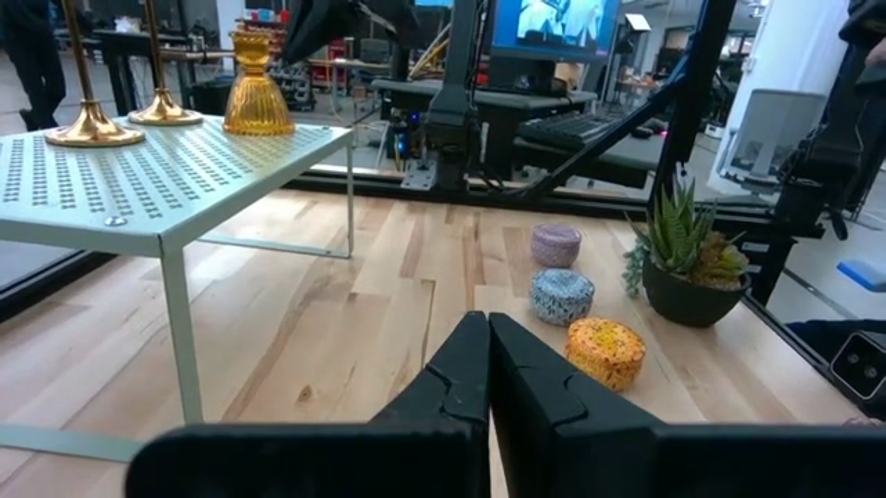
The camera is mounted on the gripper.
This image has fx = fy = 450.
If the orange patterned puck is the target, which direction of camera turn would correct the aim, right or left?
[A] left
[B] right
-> [B] right
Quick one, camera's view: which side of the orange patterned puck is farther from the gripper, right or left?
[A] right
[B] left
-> [A] right
